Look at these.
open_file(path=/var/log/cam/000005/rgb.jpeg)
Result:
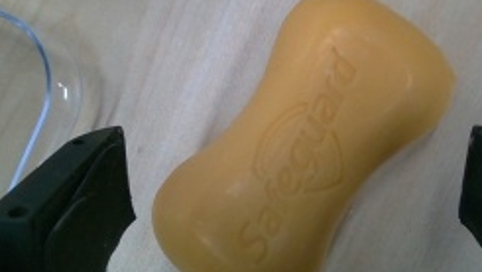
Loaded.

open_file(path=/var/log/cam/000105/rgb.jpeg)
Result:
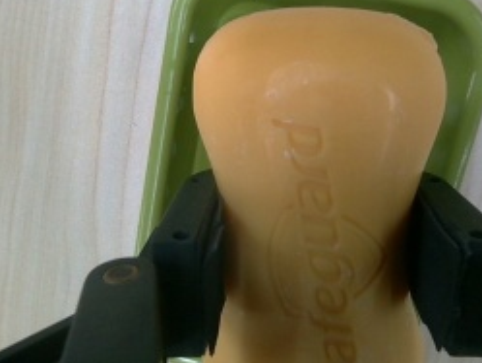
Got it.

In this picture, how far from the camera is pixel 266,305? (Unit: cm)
Estimated at 8.4 cm.
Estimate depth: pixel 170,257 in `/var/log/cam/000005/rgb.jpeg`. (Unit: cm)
The camera is 11.9 cm from pixel 170,257 in `/var/log/cam/000005/rgb.jpeg`.
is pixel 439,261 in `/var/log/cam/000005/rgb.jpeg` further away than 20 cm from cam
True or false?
false
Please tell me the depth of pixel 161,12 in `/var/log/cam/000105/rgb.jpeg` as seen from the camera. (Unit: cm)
Its depth is about 15.3 cm.
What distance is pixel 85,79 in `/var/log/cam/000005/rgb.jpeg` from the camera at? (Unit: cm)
Somewhere near 14.6 cm.
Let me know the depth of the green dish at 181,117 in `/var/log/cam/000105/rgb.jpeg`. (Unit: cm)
12.8 cm or so.
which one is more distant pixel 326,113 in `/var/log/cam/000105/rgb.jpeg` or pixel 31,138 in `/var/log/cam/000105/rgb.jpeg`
It's pixel 31,138 in `/var/log/cam/000105/rgb.jpeg`.
